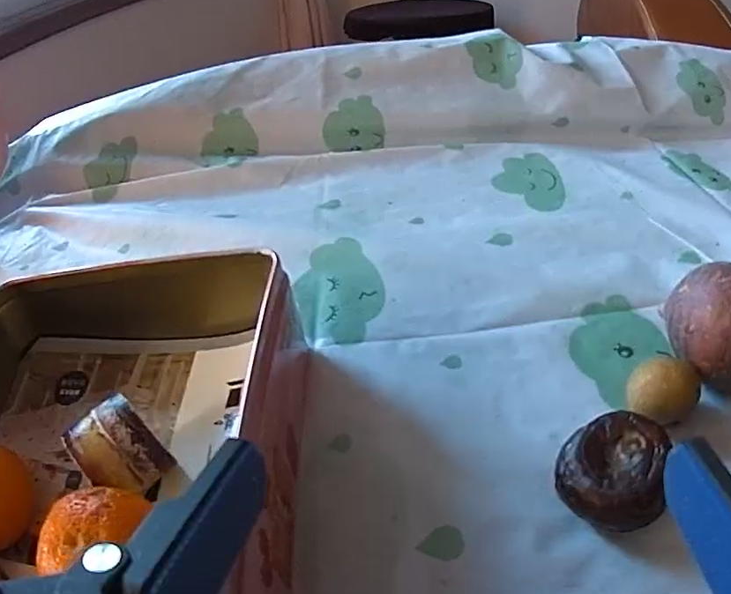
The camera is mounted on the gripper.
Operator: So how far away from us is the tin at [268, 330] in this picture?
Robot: 167mm
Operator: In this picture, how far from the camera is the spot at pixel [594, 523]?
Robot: 134mm
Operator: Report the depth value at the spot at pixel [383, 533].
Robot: 151mm
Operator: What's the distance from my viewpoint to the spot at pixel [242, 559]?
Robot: 113mm
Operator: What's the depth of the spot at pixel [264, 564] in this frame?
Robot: 125mm
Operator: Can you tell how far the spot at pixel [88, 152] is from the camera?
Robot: 369mm
